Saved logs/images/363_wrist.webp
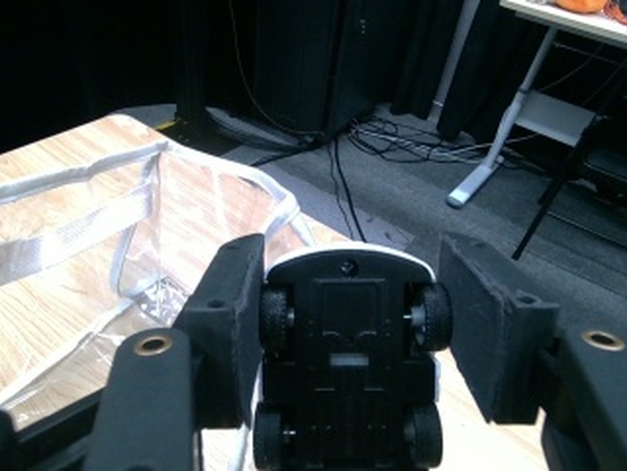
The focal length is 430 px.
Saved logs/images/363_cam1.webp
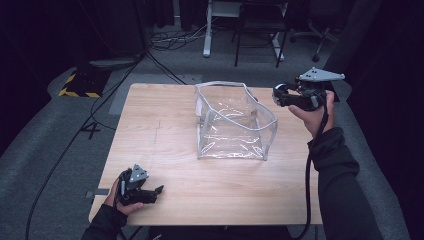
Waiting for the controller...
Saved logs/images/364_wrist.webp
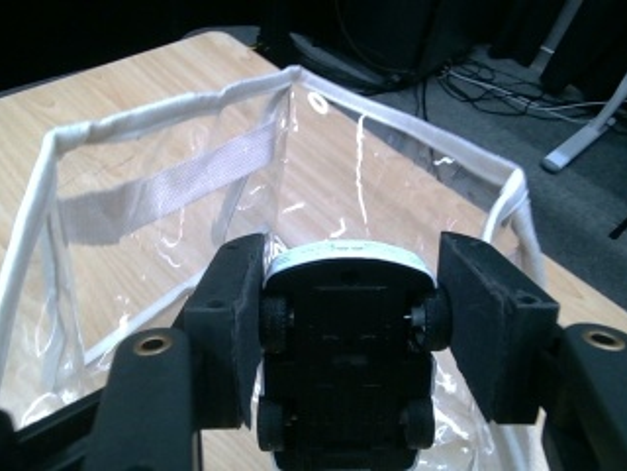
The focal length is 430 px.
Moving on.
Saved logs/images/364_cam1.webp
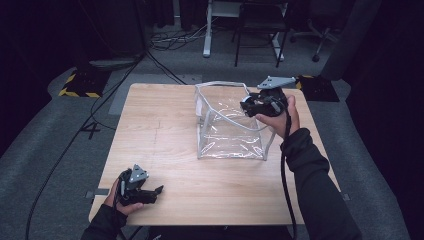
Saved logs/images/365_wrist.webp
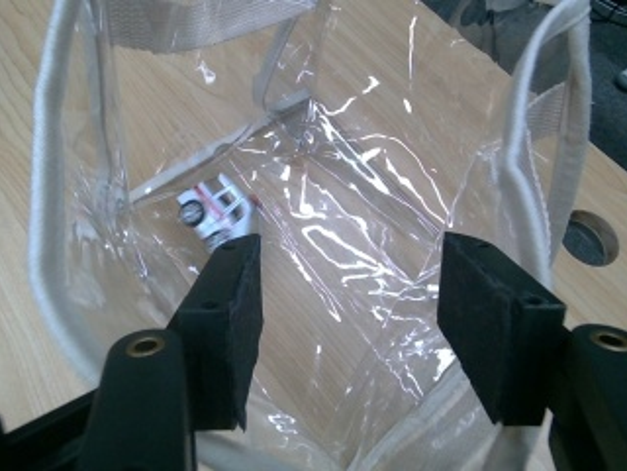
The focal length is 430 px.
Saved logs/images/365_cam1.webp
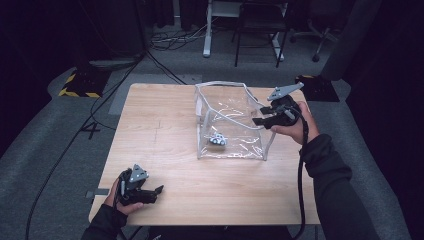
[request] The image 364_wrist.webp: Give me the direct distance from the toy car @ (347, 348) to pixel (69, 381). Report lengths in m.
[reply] approximately 0.26m
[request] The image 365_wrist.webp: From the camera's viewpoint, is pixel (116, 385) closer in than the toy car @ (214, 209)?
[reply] yep
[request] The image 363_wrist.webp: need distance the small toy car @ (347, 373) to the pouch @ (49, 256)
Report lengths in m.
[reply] approximately 0.28m
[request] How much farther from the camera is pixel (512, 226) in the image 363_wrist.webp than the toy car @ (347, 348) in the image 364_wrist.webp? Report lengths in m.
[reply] 1.48m
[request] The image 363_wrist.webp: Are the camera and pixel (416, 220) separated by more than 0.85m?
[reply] yep
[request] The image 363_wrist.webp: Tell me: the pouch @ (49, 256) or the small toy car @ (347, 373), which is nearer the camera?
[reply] the small toy car
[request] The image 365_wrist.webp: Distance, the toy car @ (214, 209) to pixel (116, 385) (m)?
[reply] approximately 0.24m
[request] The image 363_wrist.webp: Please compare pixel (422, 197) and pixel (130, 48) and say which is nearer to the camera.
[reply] pixel (130, 48)
